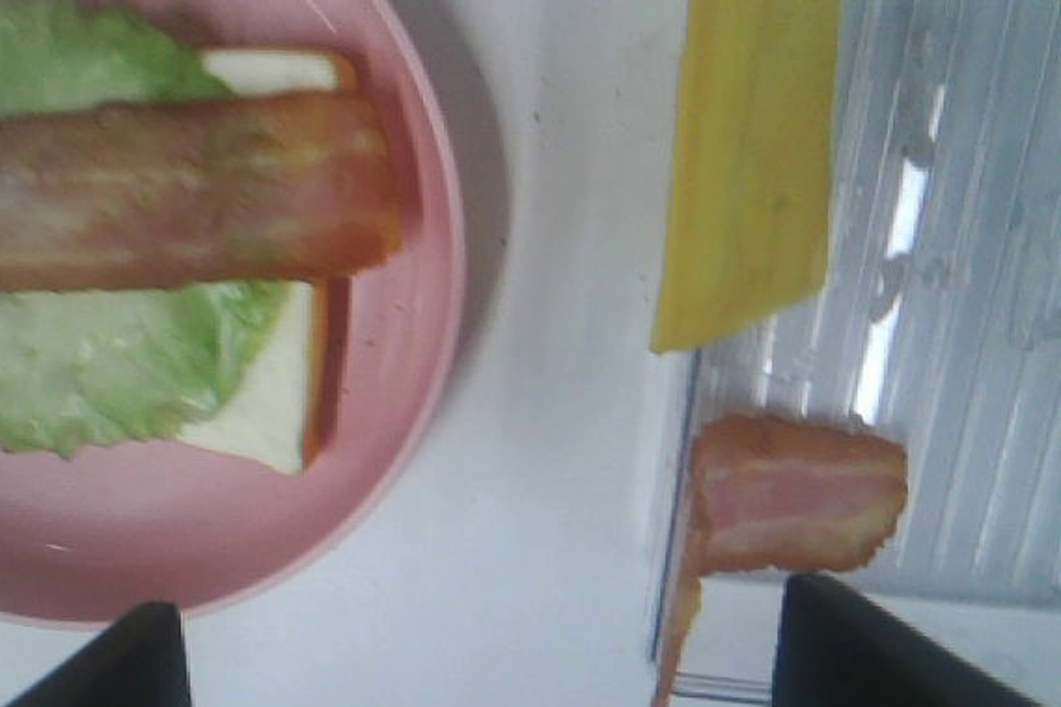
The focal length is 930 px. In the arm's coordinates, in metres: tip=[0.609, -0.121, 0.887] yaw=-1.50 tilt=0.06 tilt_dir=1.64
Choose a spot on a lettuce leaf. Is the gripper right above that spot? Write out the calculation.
Lettuce leaf: at (43, 372)
Spot straight below the gripper: (484, 333)
Gap right in the image: about -0.111 m
Gap up in the image: about -0.004 m
Image right, in the arm's axes = (cos(yaw), sin(yaw)) = (cos(-1.50), sin(-1.50)) = (0.071, -0.997)
Image up, in the arm's axes = (-sin(yaw), cos(yaw)) = (0.997, 0.071)
Move = gap right * image right + gap up * image up = -0.111 * (0.071, -0.997) + (-0.004) * (0.997, 0.071) = (-0.012, 0.110) m
New position = tip + move = (0.609, -0.121) + (-0.012, 0.110) = (0.597, -0.011) m
Distance to move = sqrt((-0.012)^2 + 0.110^2) = 0.111 m
Lined up (within 0.02 m)? 0.111 >= 0.02, so no
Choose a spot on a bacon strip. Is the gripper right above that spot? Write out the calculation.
Bacon strip: at (789, 495)
Spot straight below the gripper: (484, 333)
Gap right in the image: about 0.082 m
Gap up in the image: about -0.035 m
Image right, in the arm's axes = (cos(yaw), sin(yaw)) = (cos(-1.50), sin(-1.50)) = (0.071, -0.997)
Image up, in the arm's axes = (-sin(yaw), cos(yaw)) = (0.997, 0.071)
Move = gap right * image right + gap up * image up = 0.082 * (0.071, -0.997) + (-0.035) * (0.997, 0.071) = (-0.029, -0.084) m
New position = tip + move = (0.609, -0.121) + (-0.029, -0.084) = (0.580, -0.205) m
Distance to move = sqrt((-0.029)^2 + (-0.084)^2) = 0.089 m
Lined up (within 0.02 m)? 0.089 >= 0.02, so no
